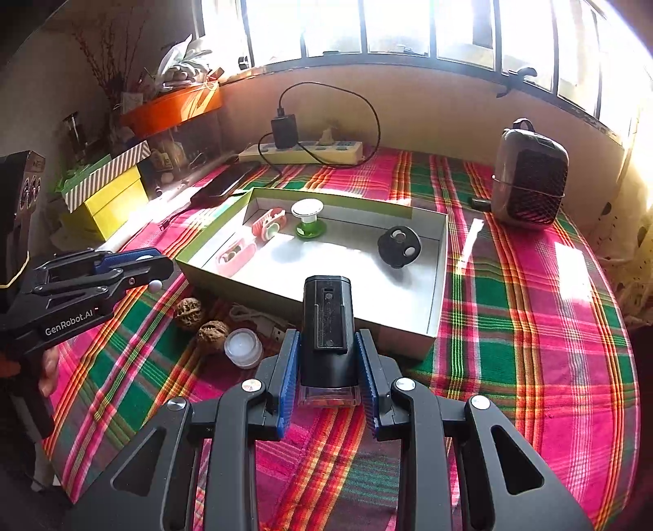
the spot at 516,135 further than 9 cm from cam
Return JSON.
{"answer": true}

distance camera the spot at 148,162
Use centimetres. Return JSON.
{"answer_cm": 48.7}

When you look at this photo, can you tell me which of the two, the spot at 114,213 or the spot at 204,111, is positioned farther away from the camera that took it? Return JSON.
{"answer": "spot at 204,111"}

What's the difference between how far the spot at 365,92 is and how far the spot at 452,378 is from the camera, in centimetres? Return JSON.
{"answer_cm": 26.7}

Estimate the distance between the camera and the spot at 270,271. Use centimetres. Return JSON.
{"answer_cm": 24.5}

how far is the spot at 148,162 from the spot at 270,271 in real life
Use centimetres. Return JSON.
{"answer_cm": 55.1}

